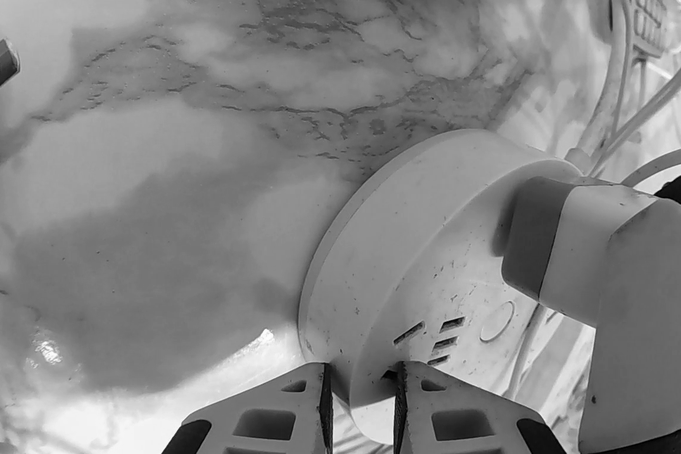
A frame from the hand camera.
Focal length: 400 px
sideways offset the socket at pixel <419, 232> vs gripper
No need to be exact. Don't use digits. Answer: Eighteen millimetres to the right
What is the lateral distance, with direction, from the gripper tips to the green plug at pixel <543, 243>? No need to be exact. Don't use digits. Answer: Forty-eight millimetres to the right
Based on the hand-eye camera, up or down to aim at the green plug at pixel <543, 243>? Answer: Up
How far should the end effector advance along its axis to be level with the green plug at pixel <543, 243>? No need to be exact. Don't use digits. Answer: Six millimetres
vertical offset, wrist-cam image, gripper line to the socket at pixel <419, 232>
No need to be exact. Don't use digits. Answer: Thirty-five millimetres up
